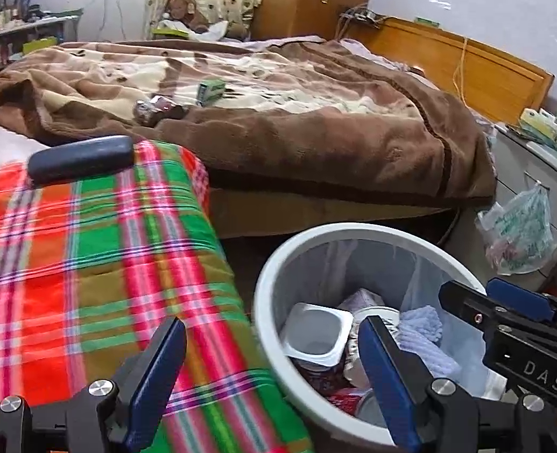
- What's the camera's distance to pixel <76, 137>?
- Looks like 52.1 centimeters.
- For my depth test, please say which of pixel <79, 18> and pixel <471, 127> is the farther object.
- Pixel <79, 18> is the farther one.
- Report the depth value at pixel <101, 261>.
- About 25.0 centimeters from the camera.
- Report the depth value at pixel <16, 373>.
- About 15.5 centimeters from the camera.
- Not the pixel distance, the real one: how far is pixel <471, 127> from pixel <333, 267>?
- About 84.5 centimeters, straight-line.
